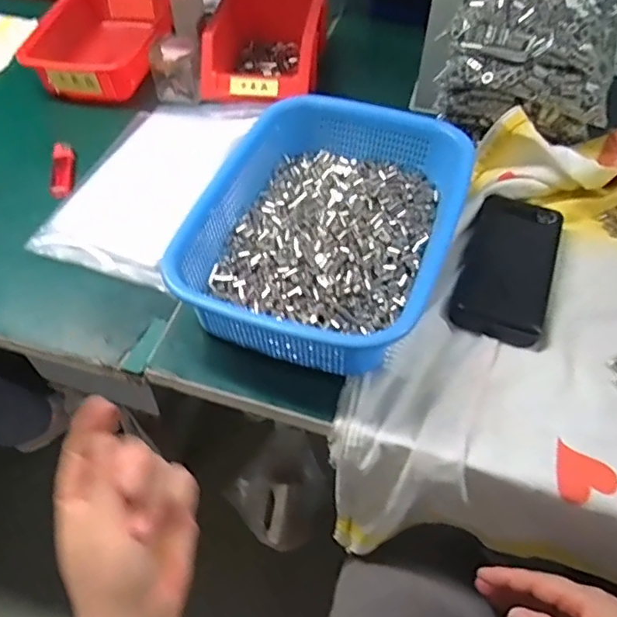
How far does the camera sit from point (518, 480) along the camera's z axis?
1.372 feet

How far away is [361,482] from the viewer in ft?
1.54

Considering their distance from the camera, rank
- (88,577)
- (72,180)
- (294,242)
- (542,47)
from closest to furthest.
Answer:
(88,577) < (294,242) < (542,47) < (72,180)

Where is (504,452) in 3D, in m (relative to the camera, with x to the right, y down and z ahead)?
(0.144, 0.107, 0.429)

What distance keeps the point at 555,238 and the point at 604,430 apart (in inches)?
7.42

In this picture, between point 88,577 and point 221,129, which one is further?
point 221,129

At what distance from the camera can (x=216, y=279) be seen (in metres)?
0.51

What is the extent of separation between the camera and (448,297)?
0.51 metres

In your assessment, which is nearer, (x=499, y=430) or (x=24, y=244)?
(x=499, y=430)

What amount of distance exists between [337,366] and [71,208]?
340 millimetres

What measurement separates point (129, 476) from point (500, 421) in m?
0.28

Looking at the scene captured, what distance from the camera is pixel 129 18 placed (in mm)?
823

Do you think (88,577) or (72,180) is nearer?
(88,577)

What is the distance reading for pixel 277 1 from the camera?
75.7cm

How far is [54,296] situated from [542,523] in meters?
0.46

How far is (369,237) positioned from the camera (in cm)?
52.1

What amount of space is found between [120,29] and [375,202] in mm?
521

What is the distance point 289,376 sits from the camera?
0.47 metres

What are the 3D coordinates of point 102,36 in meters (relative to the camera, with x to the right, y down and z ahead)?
(-0.297, -0.388, 0.826)

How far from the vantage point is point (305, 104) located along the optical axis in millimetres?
585

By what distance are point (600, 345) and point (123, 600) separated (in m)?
0.41

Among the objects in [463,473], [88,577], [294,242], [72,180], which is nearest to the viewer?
[88,577]

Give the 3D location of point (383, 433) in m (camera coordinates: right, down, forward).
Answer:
(0.056, 0.096, 0.438)
